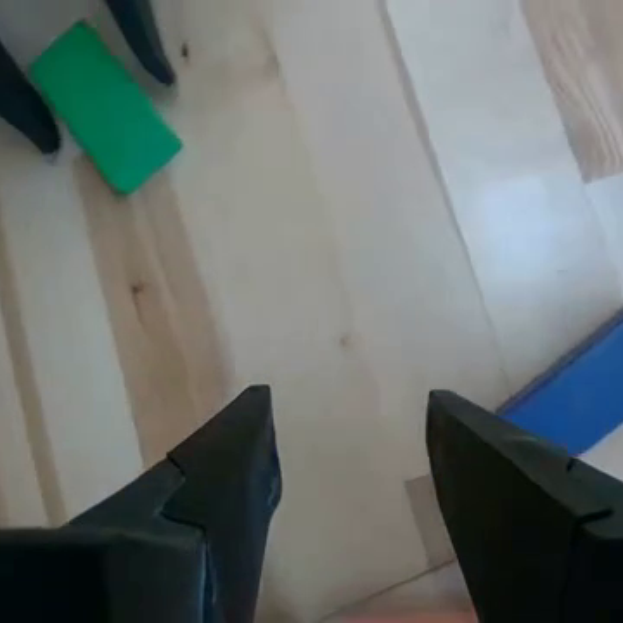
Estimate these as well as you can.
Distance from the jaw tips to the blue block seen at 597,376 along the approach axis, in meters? 0.057 meters forward.
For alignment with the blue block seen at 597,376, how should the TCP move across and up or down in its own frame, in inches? You'd move 3.1 inches right and 0.9 inches down.
